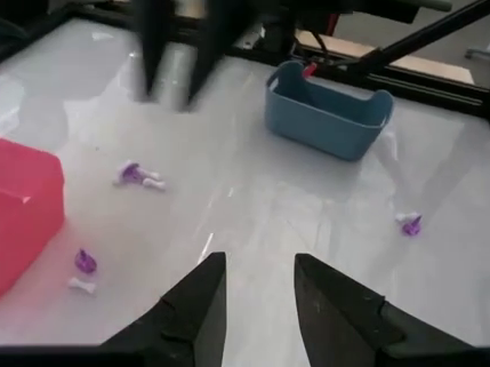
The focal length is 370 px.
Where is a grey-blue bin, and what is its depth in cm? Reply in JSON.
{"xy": [335, 121], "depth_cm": 42.6}
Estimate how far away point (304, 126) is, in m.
0.450
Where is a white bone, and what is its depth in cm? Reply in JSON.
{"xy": [79, 285], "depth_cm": 30.8}
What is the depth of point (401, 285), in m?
0.347
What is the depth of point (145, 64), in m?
0.217
